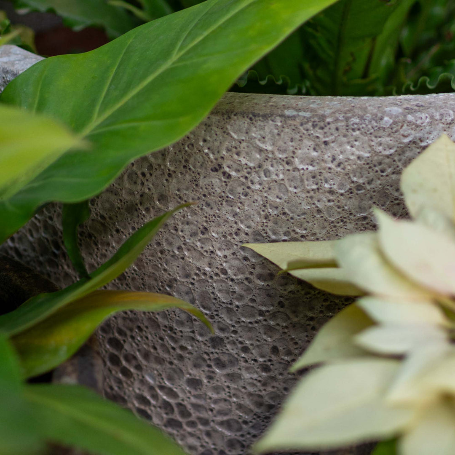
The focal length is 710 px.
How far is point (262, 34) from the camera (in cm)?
54.7
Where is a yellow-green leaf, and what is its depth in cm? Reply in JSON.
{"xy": [82, 326], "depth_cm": 51.8}
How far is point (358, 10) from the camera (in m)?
0.76
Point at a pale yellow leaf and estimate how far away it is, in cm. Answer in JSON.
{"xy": [338, 408], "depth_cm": 40.0}
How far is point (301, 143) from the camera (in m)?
0.59
